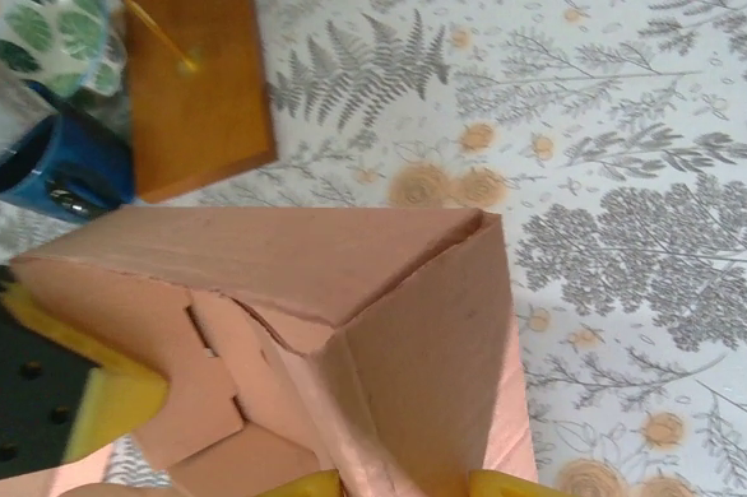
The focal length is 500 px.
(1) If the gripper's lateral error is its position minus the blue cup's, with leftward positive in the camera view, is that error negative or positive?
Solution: Negative
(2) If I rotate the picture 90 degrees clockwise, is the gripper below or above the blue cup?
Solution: Below
